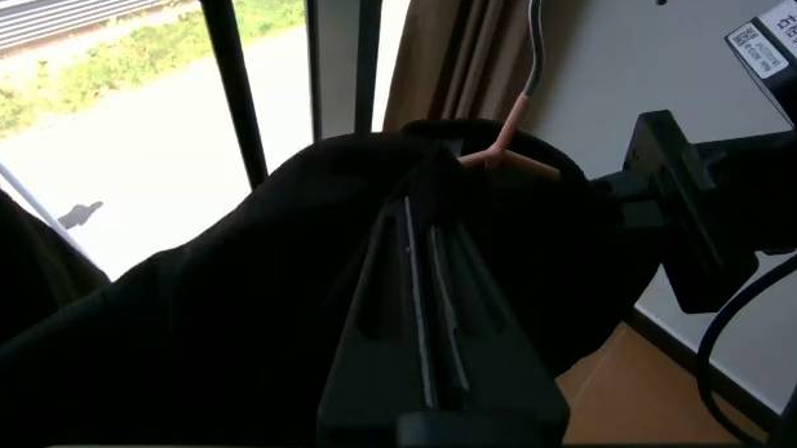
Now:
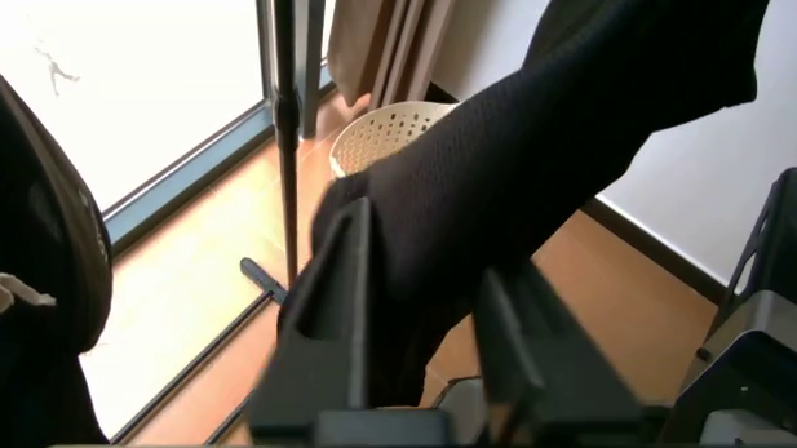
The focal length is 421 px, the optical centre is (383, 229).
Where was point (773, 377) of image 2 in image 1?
out of view
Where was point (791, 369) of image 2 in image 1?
out of view
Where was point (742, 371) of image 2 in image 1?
out of view
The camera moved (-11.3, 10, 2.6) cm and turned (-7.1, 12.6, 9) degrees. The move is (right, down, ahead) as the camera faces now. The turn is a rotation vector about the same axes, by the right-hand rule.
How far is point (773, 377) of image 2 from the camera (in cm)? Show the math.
Same point in image 1: out of view, so can't triangulate
Estimated depth ≈ 36.8 cm
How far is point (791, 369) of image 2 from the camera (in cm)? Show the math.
Same point in image 1: out of view, so can't triangulate
Estimated depth ≈ 36.5 cm
